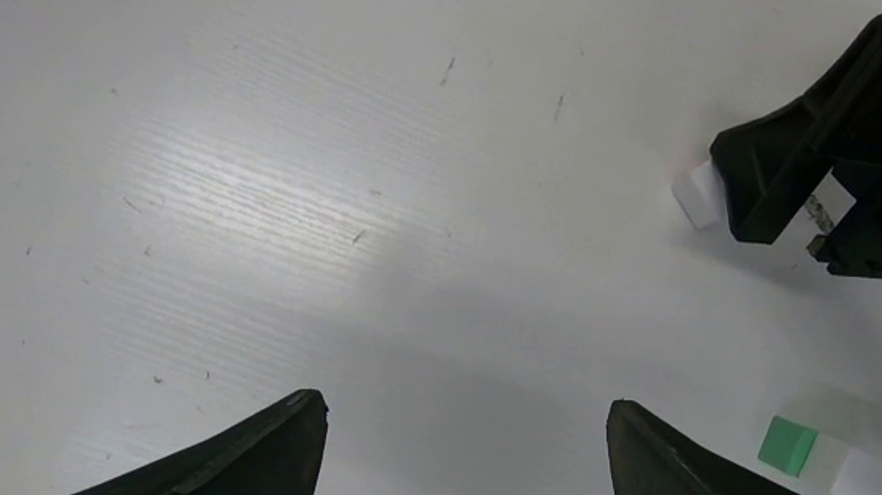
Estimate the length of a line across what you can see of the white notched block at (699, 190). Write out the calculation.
Actual size: about 3.3 cm
Opposite edges: (689, 172), (717, 222)
Size in pixels = sqrt((717 - 689)^2 + (222 - 172)^2) = 57 px
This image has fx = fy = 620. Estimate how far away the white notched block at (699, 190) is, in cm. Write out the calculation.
Depth = focal length * actual size / size in pixels = 620 * 3.3 / 57 = 35.9 cm
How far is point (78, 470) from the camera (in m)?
0.332
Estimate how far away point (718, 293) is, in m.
0.376
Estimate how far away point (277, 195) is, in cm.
33.1
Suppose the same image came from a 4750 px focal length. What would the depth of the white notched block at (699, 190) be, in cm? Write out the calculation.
Depth = focal length * actual size / size in pixels = 4750 * 3.3 / 57 = 275.0 cm
